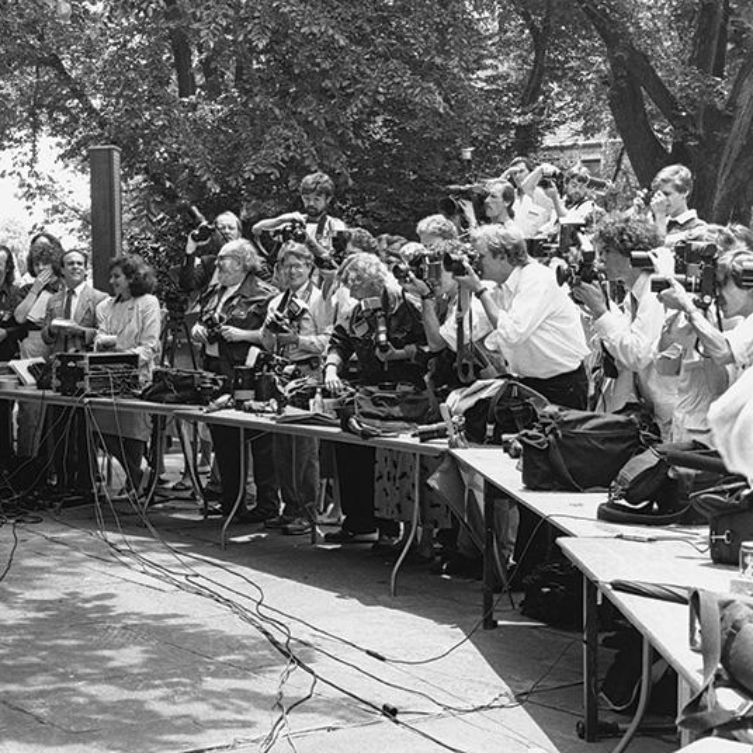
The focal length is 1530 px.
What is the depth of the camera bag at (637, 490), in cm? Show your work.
Edge pixels: (597, 508), (690, 508)
Physical size ≈ 33.7 cm
Apparent size = 690 − 597 = 93 px
Distance = focal length × physical size / apparent size = 1530 × 33.7 / 93 = 554.4 cm
